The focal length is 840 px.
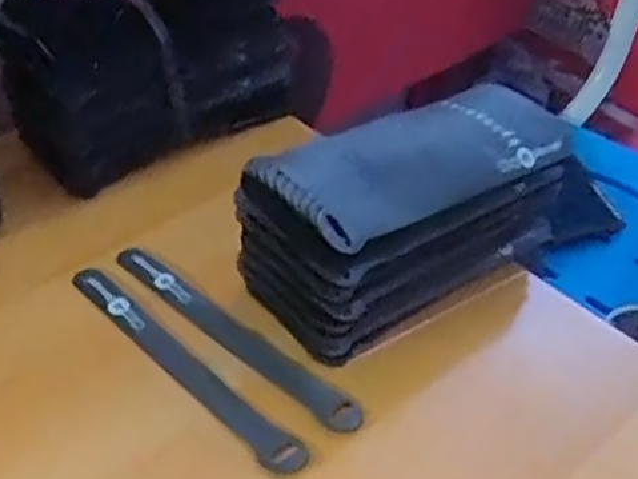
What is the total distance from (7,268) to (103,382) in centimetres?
13.0

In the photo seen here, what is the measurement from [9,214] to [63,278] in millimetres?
93

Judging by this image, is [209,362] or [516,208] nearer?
[209,362]

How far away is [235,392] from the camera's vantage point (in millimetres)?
488

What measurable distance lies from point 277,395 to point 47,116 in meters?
0.295

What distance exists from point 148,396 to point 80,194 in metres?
0.221

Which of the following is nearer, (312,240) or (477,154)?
(312,240)

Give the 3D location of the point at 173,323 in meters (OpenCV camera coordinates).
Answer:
(-0.092, 0.053, 0.525)

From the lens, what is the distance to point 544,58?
1.319m

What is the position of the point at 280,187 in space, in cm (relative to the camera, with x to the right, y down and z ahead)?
(-2.1, -2.8, 45.5)

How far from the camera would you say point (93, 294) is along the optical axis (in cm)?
54.3

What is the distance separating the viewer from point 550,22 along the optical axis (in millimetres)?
1316

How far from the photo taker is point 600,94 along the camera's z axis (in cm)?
114.5

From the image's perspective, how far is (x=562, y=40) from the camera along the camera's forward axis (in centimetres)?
131.0

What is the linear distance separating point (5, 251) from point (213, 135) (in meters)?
0.193

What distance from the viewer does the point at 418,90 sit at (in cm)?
144.2

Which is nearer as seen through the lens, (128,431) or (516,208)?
(128,431)

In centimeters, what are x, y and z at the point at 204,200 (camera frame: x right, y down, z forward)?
(-8.7, -2.9, 63.4)

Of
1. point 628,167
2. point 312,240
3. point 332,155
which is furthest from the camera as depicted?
point 628,167

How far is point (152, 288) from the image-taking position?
21.60 inches

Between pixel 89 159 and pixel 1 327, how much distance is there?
0.552 feet

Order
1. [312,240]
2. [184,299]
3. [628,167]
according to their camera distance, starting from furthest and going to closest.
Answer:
[628,167] → [184,299] → [312,240]

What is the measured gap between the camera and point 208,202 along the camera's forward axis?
2.069 feet
